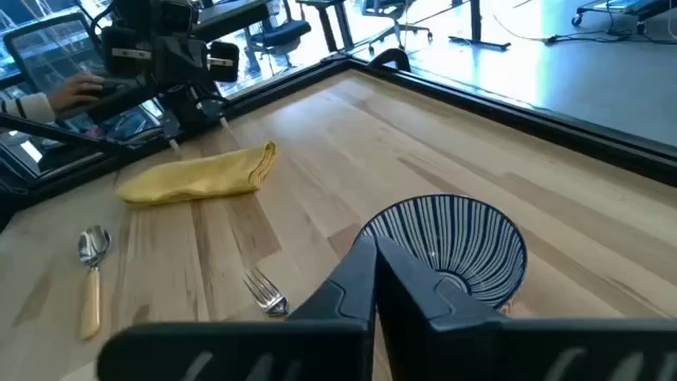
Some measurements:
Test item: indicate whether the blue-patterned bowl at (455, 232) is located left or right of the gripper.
Right
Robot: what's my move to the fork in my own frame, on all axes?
Left by 76mm, down by 150mm and forward by 165mm
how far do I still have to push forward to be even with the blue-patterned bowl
About 146mm
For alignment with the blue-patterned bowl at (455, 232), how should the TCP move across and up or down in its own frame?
Right by 78mm and down by 69mm
